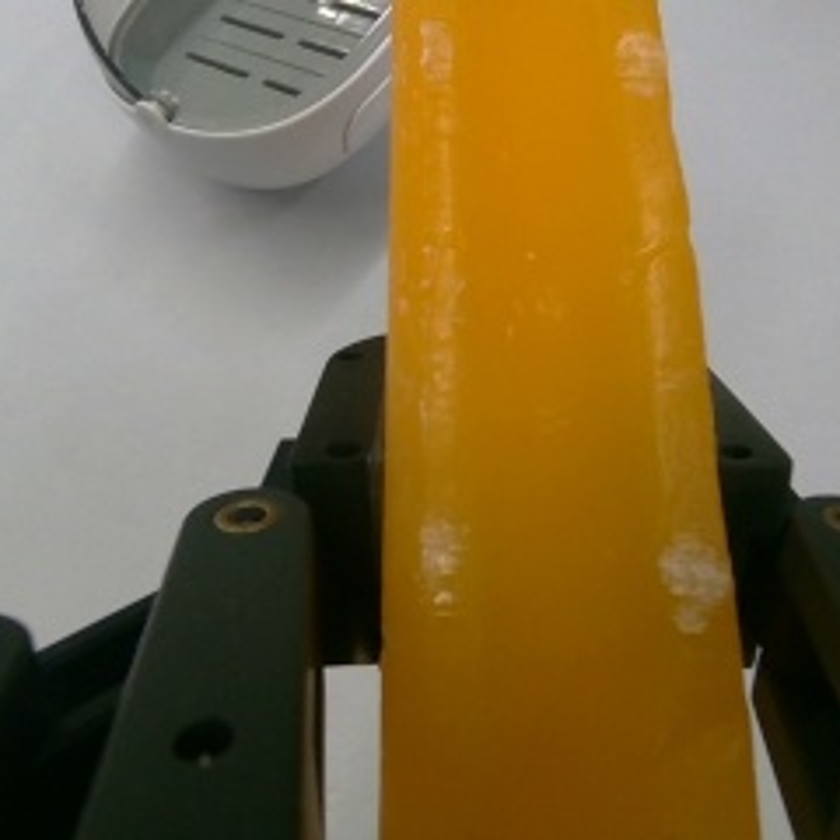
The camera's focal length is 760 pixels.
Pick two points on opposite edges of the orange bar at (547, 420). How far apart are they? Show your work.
Real span ≈ 3.3 cm
Endpoints: (386, 420), (712, 420)
Apparent span = 712 − 386 = 326 px
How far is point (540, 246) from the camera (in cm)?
8.4
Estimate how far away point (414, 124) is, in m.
0.089
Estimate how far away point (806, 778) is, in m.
0.071
